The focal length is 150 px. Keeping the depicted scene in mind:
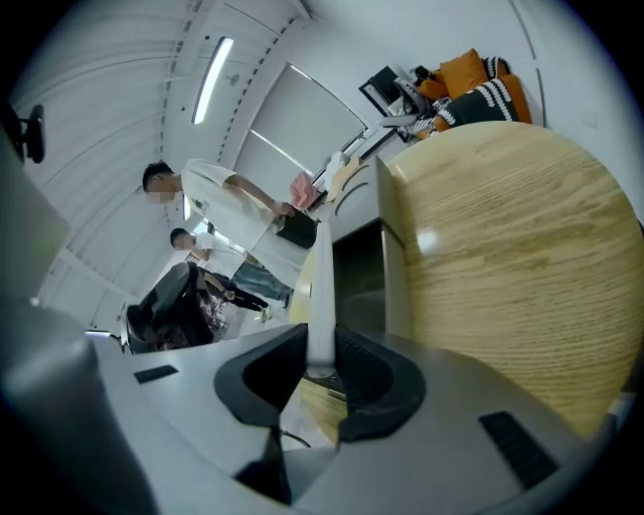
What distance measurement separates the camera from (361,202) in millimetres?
230

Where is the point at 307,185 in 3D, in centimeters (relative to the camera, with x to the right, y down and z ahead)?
(-37.8, -158.6, 342.8)

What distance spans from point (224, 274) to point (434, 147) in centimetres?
209.4

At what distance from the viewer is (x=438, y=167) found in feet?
0.730

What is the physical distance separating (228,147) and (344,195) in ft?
14.916

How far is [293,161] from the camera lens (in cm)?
345.2

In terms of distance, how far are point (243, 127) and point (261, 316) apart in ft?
13.946

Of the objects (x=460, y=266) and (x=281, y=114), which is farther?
(x=281, y=114)

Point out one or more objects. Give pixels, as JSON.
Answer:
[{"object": "container", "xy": [359, 271]}, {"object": "remote", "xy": [320, 293]}]

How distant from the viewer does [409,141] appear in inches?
71.54

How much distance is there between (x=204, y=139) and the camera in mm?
2202

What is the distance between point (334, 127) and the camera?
8.951ft

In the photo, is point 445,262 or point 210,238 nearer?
point 445,262

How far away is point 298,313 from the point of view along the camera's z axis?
0.322 m

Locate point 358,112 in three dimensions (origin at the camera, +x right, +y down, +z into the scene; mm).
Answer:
(696, -2770, 2335)

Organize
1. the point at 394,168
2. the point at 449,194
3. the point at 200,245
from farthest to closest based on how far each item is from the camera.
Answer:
the point at 200,245
the point at 394,168
the point at 449,194

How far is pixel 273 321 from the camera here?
7.241 ft

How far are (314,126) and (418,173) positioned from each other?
11.860 feet
